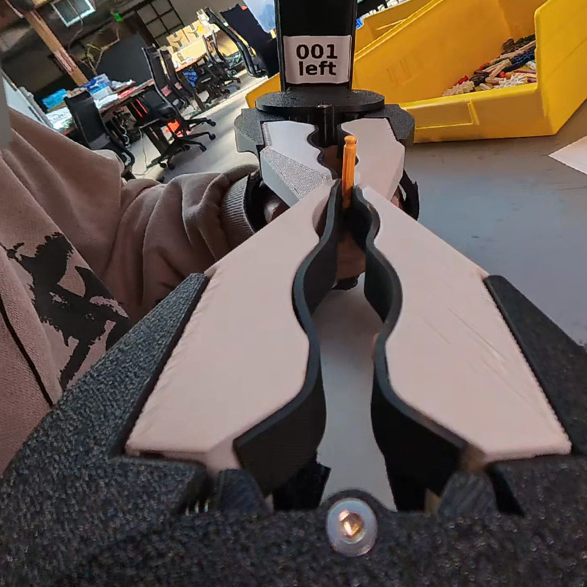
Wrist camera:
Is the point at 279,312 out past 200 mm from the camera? Nope.
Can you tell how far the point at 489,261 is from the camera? 27.3 cm.
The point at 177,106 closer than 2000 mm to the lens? Nope.
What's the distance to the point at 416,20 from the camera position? 47.1 cm.
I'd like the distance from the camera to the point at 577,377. 7.1 cm.
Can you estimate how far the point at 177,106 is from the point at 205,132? 36.5 cm.
